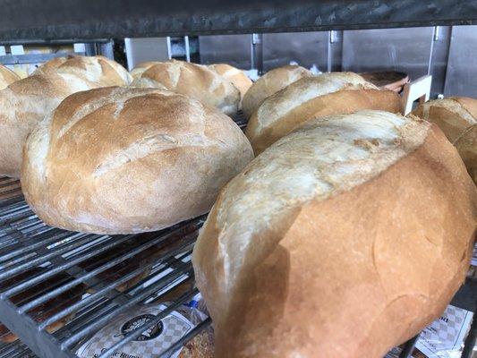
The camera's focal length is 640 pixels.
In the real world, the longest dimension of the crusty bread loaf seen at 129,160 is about 25.0 centimeters.
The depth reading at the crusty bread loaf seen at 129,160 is 67.8 centimeters.
